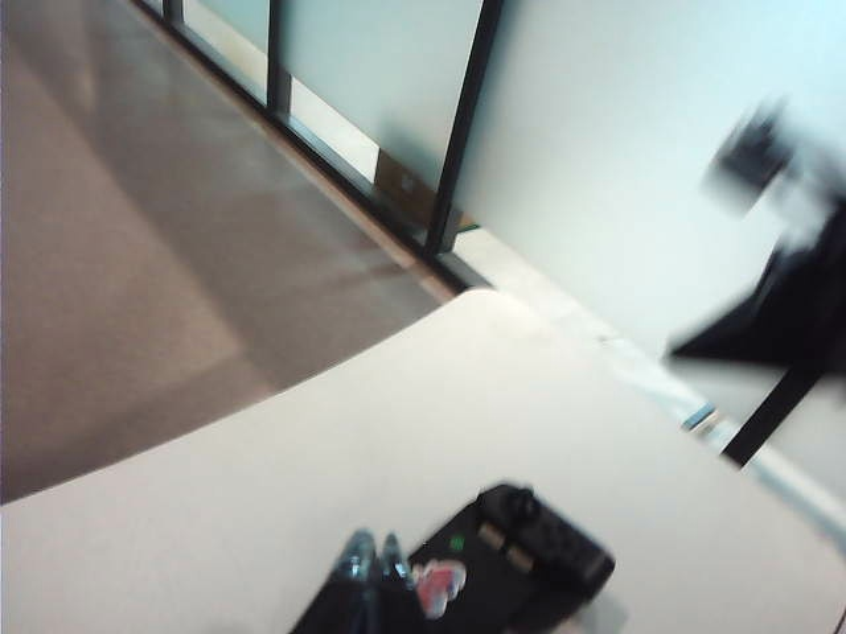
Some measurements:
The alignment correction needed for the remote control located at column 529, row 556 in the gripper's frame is 3 inches right and 11 inches down.
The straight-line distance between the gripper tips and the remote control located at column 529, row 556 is 14 inches.
